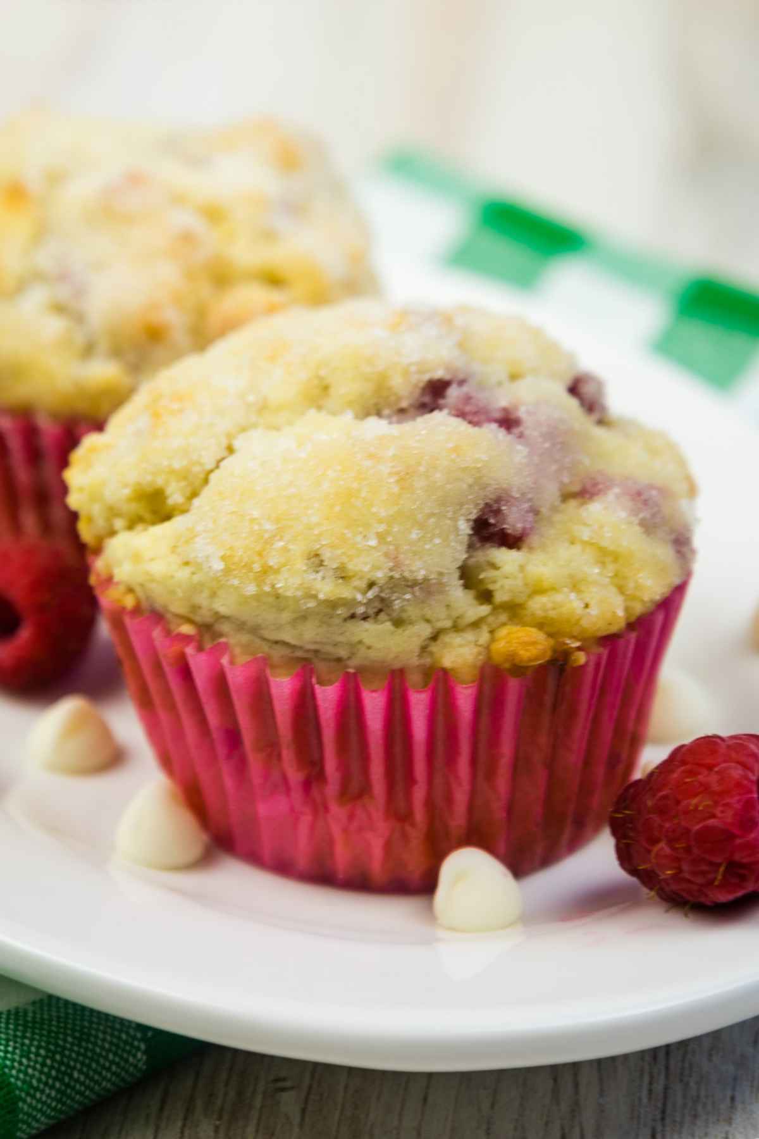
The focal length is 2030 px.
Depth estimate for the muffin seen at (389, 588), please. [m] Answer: The depth is 0.217 metres.
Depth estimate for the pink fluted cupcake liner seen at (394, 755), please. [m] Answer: The depth is 0.227 metres.
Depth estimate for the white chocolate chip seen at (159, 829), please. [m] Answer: The depth is 0.237 metres.
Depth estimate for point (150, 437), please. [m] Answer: The depth is 0.236 metres.
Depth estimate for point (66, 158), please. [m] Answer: The depth is 0.299 metres.
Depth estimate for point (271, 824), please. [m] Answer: The depth is 0.236 metres.
